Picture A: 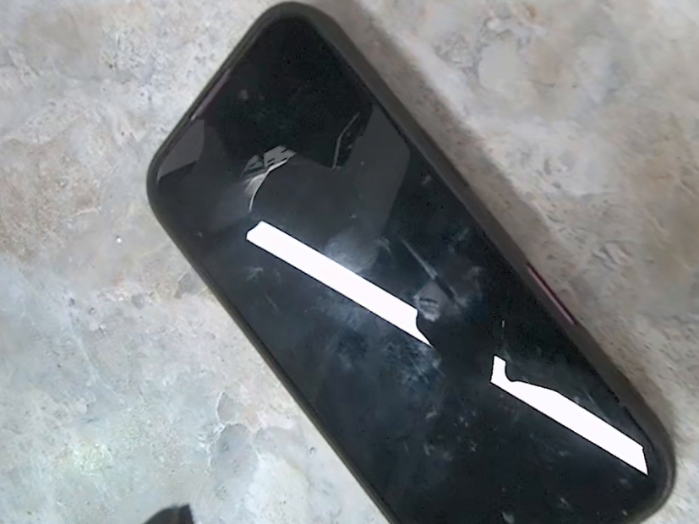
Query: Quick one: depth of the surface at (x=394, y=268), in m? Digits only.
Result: 0.15
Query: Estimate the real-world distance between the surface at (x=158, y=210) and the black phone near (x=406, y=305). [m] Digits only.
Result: 0.08
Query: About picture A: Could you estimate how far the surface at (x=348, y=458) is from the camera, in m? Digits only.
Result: 0.16
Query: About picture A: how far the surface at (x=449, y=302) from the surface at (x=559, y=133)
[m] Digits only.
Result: 0.05
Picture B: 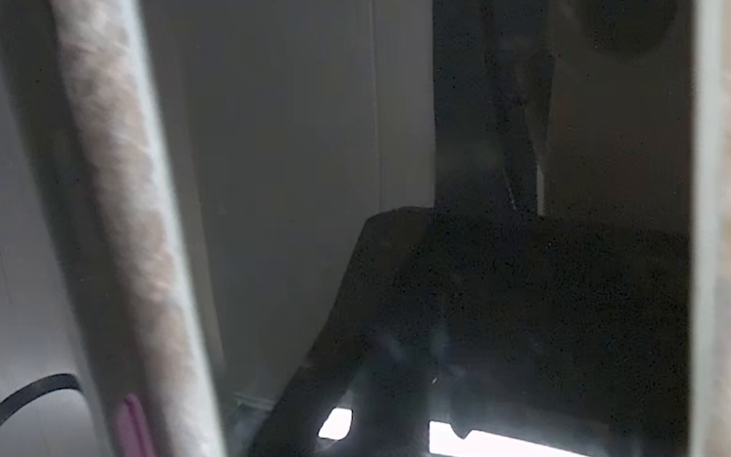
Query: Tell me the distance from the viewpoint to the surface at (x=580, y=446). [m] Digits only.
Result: 0.09
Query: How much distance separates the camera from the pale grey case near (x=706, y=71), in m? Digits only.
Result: 0.07
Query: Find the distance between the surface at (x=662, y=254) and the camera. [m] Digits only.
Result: 0.08
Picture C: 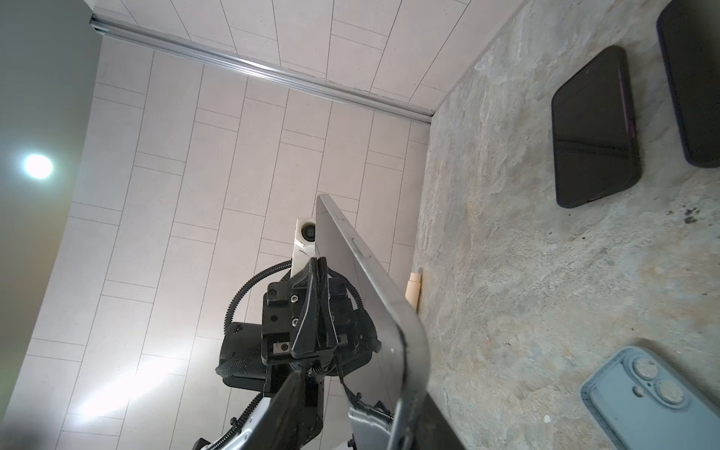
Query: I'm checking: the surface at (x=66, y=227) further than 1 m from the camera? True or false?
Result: False.
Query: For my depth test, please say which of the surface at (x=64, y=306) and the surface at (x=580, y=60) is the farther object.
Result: surface at (x=64, y=306)
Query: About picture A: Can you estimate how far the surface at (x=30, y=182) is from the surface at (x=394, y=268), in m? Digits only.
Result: 0.13
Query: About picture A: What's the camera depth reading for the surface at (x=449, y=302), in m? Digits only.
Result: 0.14
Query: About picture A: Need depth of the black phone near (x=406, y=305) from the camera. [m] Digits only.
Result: 0.15
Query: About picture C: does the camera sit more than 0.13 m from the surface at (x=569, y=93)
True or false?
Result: True.
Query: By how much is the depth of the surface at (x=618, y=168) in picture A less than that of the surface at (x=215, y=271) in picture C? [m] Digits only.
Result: 0.57
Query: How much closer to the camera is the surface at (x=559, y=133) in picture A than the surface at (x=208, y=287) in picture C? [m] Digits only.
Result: 0.56
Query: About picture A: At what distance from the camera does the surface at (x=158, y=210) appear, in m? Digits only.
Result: 0.18
